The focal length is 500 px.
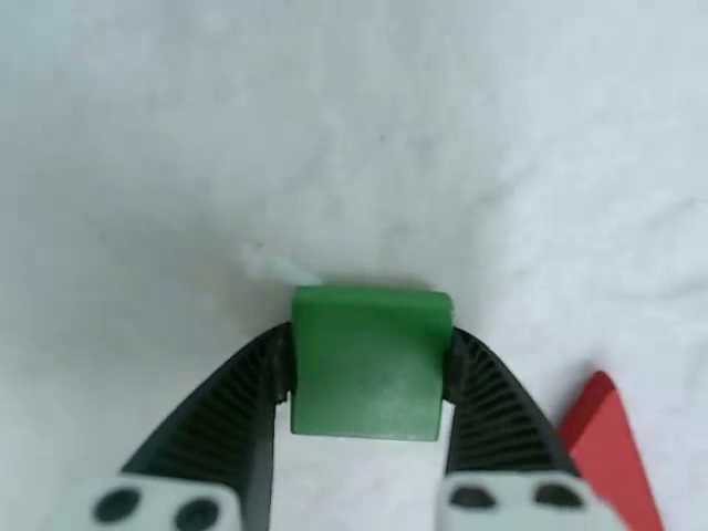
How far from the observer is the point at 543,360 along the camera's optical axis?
13.2cm

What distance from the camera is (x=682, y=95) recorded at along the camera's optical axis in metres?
0.108

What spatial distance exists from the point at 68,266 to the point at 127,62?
0.172ft

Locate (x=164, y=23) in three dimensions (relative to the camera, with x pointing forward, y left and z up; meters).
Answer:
(0.103, 0.042, 0.050)

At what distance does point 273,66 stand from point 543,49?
0.186ft

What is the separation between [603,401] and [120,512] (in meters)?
0.117

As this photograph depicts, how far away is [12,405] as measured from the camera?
0.140 m

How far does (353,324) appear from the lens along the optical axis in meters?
0.123

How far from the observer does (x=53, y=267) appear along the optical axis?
4.90 inches

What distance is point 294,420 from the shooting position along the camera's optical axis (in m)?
0.132

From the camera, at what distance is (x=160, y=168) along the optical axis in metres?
0.116

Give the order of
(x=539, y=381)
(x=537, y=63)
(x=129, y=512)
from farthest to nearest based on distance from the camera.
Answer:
(x=539, y=381), (x=537, y=63), (x=129, y=512)

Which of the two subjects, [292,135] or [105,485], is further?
[292,135]

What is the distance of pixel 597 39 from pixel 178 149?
9.4 centimetres

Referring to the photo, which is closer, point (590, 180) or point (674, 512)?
point (590, 180)

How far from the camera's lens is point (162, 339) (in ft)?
0.434

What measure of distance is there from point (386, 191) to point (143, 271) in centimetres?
6.4

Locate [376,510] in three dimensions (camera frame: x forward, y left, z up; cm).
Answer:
(15.3, -0.3, -7.5)

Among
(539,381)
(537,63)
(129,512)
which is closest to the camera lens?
(129,512)

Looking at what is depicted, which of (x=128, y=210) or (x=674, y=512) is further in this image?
(x=674, y=512)

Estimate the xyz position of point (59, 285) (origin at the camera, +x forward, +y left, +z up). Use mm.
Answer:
(126, 78, -5)

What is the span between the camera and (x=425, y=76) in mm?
106
